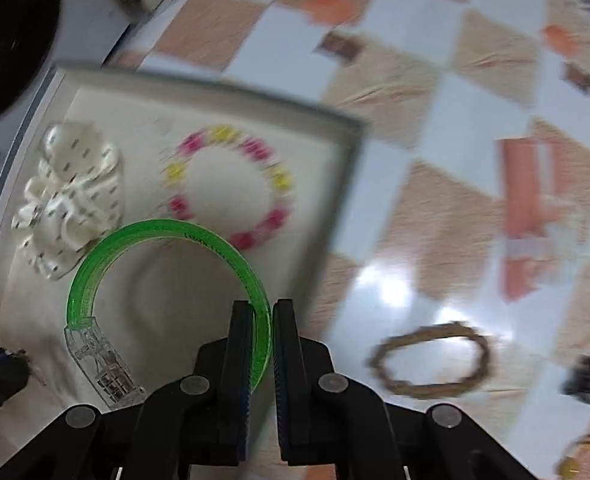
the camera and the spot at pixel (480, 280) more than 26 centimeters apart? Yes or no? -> no
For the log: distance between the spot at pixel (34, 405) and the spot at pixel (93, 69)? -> 23.5 centimeters
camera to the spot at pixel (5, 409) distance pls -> 19.9 centimeters
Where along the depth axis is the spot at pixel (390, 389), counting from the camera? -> 18.2 centimeters
